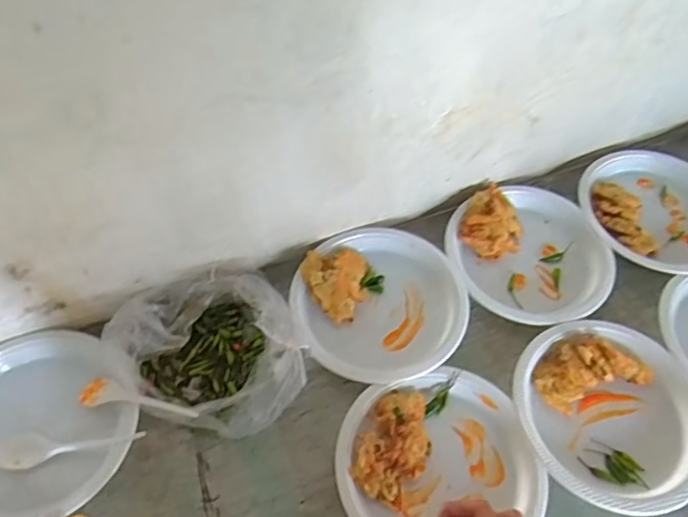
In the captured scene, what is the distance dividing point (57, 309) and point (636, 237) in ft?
2.361

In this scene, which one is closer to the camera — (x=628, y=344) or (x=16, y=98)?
(x=16, y=98)

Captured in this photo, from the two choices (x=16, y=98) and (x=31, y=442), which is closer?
(x=16, y=98)

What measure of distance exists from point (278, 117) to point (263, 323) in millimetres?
218

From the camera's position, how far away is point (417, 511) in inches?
22.76

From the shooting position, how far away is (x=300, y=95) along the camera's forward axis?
0.525 meters

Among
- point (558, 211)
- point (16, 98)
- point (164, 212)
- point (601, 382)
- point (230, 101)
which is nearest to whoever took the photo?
point (16, 98)

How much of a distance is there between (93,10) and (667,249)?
0.748 m

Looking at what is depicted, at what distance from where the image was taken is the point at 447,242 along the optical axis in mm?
751

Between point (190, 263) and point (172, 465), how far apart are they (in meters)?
0.216

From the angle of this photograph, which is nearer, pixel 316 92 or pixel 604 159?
pixel 316 92

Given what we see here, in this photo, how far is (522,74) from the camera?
0.650 meters

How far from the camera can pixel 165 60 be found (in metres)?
0.437

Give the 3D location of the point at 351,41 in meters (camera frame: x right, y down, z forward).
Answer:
(0.007, -0.186, 0.495)

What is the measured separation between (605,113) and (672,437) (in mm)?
437

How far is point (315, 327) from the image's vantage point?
0.679 metres

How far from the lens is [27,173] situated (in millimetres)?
466

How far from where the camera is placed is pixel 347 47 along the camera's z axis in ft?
1.638

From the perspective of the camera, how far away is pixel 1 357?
1.913 ft

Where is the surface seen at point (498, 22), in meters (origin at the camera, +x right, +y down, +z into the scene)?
(0.150, -0.228, 0.557)

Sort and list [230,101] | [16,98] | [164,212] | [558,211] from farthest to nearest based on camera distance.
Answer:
[558,211], [164,212], [230,101], [16,98]

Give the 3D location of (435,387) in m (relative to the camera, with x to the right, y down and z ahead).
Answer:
(0.103, 0.145, 0.649)

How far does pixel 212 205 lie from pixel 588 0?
439 mm
